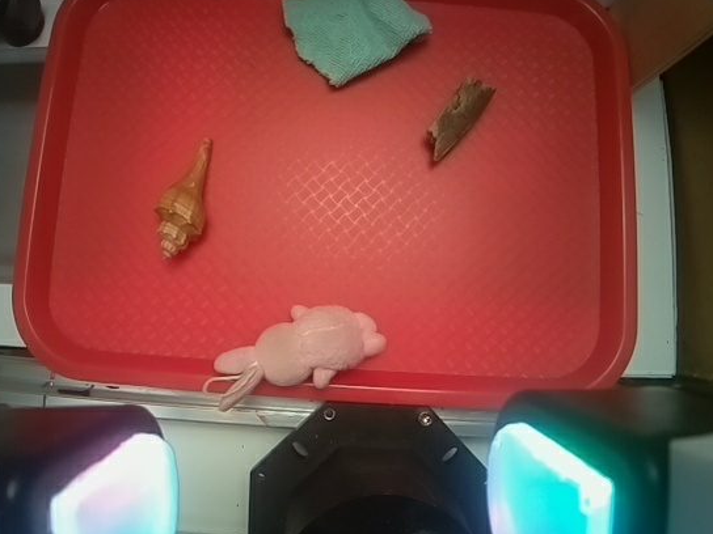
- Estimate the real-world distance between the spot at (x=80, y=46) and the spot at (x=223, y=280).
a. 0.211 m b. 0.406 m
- a.
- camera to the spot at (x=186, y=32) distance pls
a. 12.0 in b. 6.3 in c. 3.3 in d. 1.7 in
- a.
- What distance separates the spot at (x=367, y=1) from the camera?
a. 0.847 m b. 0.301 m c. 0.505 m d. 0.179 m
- b.
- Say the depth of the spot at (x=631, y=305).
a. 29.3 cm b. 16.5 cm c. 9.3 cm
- a.
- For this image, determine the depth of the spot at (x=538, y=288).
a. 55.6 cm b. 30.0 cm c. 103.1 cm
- b.
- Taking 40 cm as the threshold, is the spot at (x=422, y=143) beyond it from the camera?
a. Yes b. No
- b.
